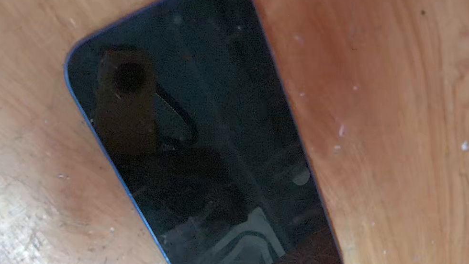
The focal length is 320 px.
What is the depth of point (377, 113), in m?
0.15
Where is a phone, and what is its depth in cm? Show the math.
Position in the image: (174, 83)
Edges: (138, 212), (297, 129)
Size in pixels = sqrt((297 - 138)^2 + (212 - 129)^2) = 179 px
Real size: about 7.3 cm
Distance from the camera = focal length * real size / size in pixels = 320 * 7.3 / 179 = 13.1 cm
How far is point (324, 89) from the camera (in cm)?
13.9
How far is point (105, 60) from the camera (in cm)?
11.4
